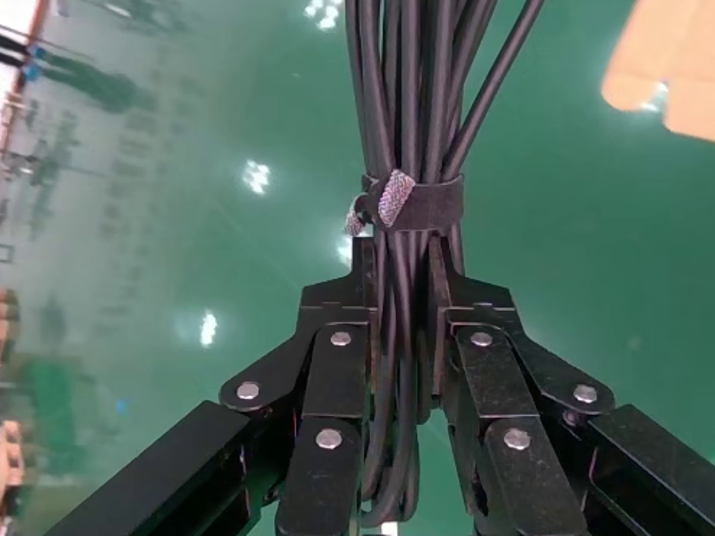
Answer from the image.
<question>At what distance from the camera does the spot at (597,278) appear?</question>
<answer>57.2 centimeters.</answer>
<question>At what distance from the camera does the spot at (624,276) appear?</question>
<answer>55.1 centimeters.</answer>
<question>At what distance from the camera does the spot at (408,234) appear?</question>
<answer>14.5 centimeters.</answer>
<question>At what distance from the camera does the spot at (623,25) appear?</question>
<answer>56.9 centimeters.</answer>
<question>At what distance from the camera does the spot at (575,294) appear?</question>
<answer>58.8 centimeters.</answer>
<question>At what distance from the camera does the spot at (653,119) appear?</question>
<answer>54.2 centimeters.</answer>
